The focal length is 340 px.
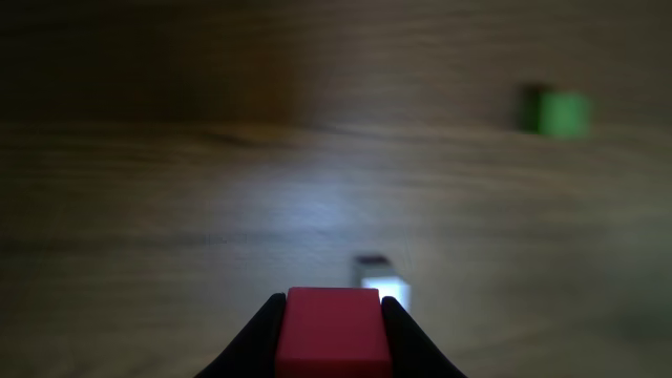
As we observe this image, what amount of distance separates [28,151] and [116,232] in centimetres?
6.9

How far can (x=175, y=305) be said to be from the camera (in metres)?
0.232

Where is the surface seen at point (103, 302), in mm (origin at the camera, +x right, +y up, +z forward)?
(-152, -76, 227)

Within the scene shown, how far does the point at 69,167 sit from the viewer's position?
0.685 feet

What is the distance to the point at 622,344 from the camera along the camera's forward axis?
11.53 inches

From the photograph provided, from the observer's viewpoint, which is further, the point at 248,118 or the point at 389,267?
the point at 389,267

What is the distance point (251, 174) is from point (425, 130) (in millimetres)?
123

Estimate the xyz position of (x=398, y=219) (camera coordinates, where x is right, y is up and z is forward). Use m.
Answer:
(0.050, -0.022, 0.244)

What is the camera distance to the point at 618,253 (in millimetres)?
274

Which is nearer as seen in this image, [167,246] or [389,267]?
[167,246]

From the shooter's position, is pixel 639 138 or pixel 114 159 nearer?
pixel 114 159

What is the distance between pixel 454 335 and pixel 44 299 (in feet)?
0.960

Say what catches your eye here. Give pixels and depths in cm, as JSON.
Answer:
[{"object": "red cube", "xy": [333, 331], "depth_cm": 8.2}, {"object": "white cube", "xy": [380, 278], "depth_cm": 23.5}, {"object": "green cube", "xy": [558, 111], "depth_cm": 22.4}]

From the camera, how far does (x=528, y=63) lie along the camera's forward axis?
238mm

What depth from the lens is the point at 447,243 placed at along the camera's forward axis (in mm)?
251

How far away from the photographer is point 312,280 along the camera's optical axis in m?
0.243

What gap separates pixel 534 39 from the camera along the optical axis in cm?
23.5

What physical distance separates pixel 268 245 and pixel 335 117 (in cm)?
9.8
